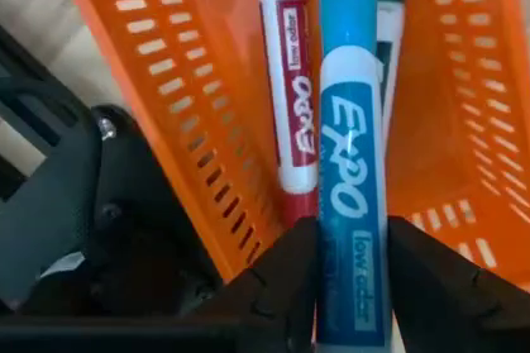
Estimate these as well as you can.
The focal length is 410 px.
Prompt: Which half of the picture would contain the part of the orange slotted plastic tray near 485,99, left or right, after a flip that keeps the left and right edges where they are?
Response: right

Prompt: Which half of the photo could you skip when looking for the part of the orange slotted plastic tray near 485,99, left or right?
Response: left

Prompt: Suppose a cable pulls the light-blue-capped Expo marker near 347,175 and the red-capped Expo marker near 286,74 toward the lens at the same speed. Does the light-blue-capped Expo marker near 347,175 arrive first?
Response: yes

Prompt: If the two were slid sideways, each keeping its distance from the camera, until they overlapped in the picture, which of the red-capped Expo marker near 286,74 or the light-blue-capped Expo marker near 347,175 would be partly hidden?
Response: the red-capped Expo marker

